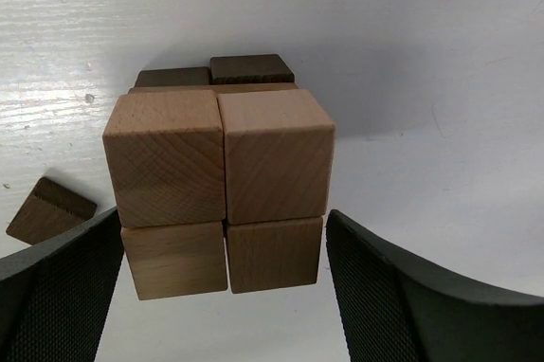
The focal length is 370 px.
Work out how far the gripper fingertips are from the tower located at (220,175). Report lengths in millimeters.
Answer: 53
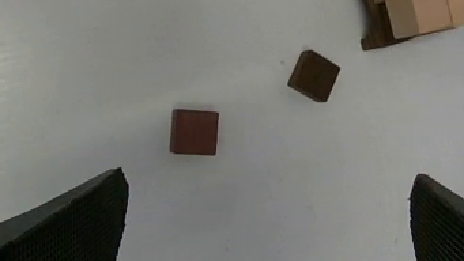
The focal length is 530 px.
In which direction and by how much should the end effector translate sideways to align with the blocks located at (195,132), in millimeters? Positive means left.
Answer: 57
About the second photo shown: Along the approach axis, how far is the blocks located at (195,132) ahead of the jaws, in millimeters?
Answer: 137
